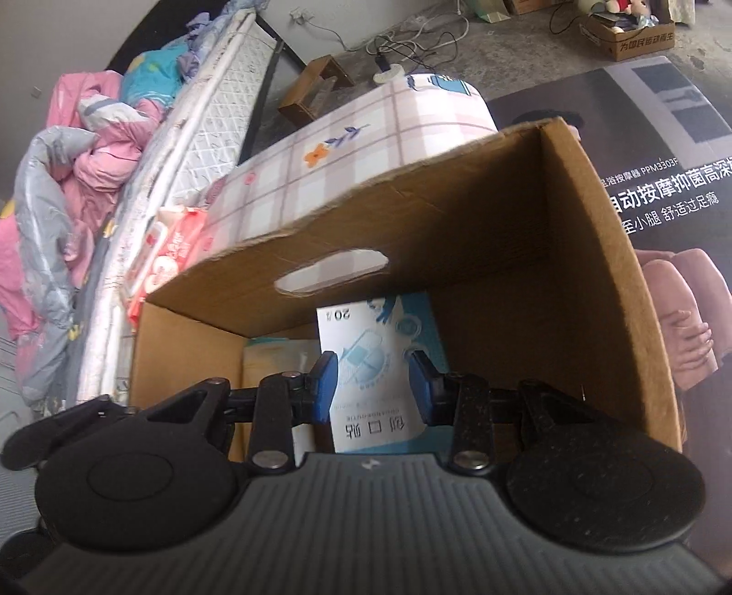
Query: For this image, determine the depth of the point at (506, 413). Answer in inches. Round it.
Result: about 3 in
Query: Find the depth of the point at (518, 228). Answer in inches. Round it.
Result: about 6 in
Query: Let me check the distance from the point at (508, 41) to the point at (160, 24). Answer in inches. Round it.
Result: about 63 in
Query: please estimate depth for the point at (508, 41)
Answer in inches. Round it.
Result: about 37 in
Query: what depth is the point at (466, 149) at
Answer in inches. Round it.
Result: about 5 in
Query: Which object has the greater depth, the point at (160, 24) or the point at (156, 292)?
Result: the point at (160, 24)
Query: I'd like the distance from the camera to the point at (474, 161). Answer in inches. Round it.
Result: about 5 in
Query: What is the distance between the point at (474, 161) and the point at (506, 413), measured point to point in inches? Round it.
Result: about 4 in
